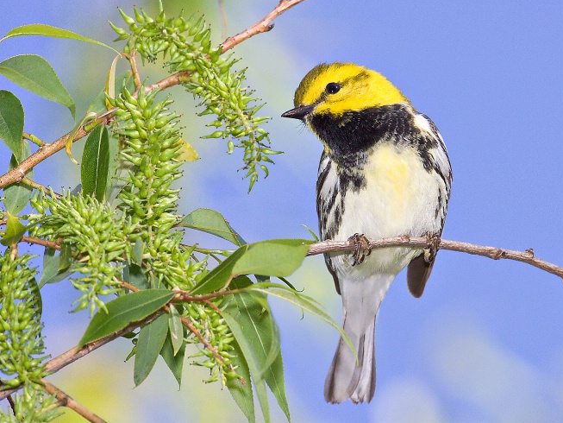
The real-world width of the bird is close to 4.3cm.
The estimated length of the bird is 10.8cm.
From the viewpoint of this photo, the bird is 36.7cm away.
